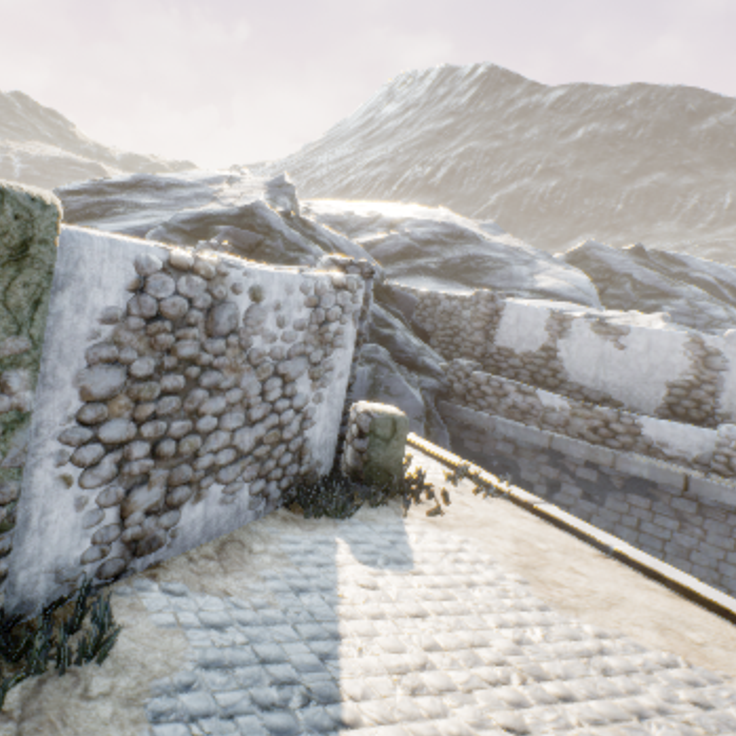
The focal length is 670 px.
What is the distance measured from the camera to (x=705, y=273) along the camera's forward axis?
130 feet

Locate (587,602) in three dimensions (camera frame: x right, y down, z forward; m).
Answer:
(2.24, 2.44, 8.07)

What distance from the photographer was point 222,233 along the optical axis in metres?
18.5

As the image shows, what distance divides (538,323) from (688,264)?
80.9 feet

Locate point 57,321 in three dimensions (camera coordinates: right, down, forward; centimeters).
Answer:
(-224, -33, 457)

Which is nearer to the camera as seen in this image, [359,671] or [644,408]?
[359,671]

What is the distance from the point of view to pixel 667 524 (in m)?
16.7

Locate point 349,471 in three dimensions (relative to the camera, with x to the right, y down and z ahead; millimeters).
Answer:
(-340, 1450, 10022)

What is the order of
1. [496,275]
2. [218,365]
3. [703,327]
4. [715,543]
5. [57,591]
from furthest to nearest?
[703,327], [496,275], [715,543], [218,365], [57,591]

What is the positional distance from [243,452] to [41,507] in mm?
2791

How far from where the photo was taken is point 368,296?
9.48 meters

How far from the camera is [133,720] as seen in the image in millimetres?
4349

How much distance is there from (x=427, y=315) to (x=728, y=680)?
15579 mm

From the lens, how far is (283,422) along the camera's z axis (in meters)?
8.15

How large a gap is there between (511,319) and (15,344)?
1682 centimetres

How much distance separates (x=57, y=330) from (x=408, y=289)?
18631 mm

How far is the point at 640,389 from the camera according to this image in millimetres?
18109

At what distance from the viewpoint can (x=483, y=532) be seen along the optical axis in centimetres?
950

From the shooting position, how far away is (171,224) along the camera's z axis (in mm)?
19953

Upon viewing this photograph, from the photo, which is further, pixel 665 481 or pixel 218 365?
pixel 665 481

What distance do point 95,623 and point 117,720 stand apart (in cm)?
107

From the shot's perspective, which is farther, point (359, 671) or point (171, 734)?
point (359, 671)

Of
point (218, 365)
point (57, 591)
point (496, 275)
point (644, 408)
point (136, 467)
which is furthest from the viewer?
point (496, 275)
